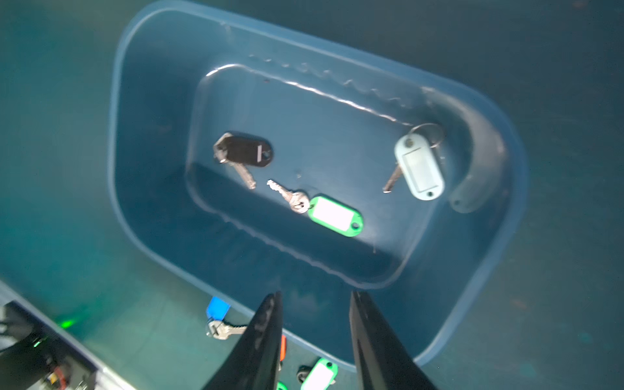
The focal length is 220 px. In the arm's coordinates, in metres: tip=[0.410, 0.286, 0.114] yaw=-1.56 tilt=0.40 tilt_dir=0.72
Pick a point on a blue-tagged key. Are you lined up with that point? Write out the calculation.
Blue-tagged key: pixel (217, 309)
Where the gripper would land: (347, 232)
Offset right in the image ~ -0.141 m
Offset up in the image ~ -0.100 m
Image right, in the arm's axes = (cos(yaw), sin(yaw)) = (cos(-1.56), sin(-1.56)) = (0.011, -1.000)
Image up, in the arm's axes = (-sin(yaw), cos(yaw)) = (1.000, 0.011)
Move = offset right * image right + offset up * image up = -0.141 * (0.011, -1.000) + (-0.100) * (1.000, 0.011) = (-0.102, 0.140) m
New position = tip + move = (0.410, 0.286) + (-0.102, 0.140) = (0.308, 0.426) m
Length of the move = sqrt((-0.102)**2 + 0.140**2) = 0.173 m
Lined up (within 0.02 m)? 0.173 >= 0.02, so no
